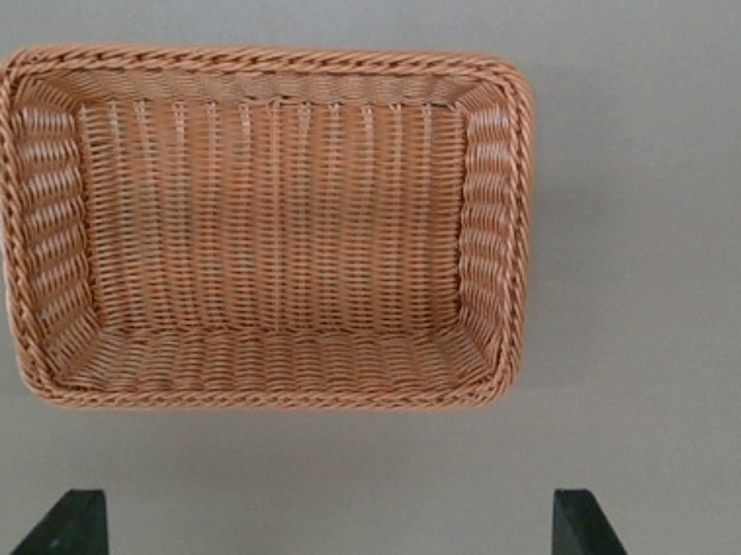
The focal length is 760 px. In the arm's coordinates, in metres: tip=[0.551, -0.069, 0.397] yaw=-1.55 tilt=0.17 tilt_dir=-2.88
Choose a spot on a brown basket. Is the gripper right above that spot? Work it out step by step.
Brown basket: pixel (241, 225)
Going straight down, the gripper lands at: (340, 167)
Error right in the image ~ -0.074 m
Error up in the image ~ -0.040 m
Image right, in the arm's axes = (cos(yaw), sin(yaw)) = (cos(-1.55), sin(-1.55)) = (0.021, -1.000)
Image up, in the arm's axes = (-sin(yaw), cos(yaw)) = (1.000, 0.021)
Move = error right * image right + error up * image up = -0.074 * (0.021, -1.000) + (-0.040) * (1.000, 0.021) = (-0.042, 0.073) m
New position = tip + move = (0.551, -0.069) + (-0.042, 0.073) = (0.509, 0.004) m
Length of the move = sqrt((-0.042)**2 + 0.073**2) = 0.084 m
Lined up (within 0.02 m)? 0.084 >= 0.02, so no
